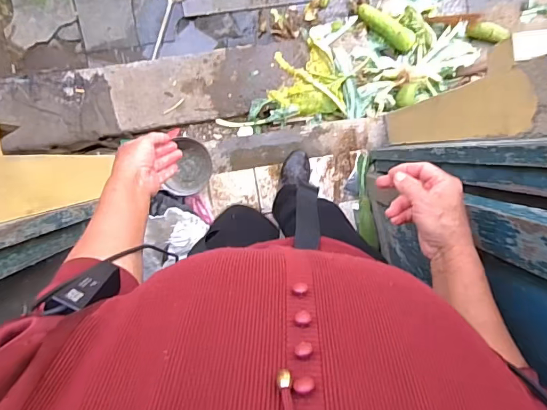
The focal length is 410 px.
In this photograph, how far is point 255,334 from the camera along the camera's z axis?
24.0 centimetres

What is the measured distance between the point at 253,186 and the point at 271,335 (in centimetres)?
108.0

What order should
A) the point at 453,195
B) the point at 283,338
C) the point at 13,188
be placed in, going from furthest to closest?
the point at 13,188, the point at 453,195, the point at 283,338

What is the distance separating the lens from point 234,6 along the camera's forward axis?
1.587m

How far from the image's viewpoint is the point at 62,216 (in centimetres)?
72.0

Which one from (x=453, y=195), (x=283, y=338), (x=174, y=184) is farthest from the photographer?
(x=174, y=184)

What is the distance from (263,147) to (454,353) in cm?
109.3

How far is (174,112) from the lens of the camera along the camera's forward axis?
1.488 m

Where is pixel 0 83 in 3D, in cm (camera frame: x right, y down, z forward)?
(-96.4, -43.0, 149.0)

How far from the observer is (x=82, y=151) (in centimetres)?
153.0

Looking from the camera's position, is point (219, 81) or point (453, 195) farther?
point (219, 81)

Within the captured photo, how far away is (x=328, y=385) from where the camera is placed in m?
0.215

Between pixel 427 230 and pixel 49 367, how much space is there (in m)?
0.373

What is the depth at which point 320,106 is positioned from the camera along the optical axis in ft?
4.879

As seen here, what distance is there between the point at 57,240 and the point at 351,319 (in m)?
0.598

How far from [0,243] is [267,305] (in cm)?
46.4

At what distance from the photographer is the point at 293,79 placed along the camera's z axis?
1487 millimetres

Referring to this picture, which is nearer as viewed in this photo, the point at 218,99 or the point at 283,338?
the point at 283,338

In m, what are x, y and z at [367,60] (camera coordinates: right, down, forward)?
(0.333, -0.514, 1.452)

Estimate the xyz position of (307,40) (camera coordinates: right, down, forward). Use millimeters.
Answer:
(123, -584, 1457)

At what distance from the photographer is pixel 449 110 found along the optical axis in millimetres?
853

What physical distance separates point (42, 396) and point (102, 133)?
4.722 feet

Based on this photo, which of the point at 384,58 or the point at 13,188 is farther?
the point at 384,58
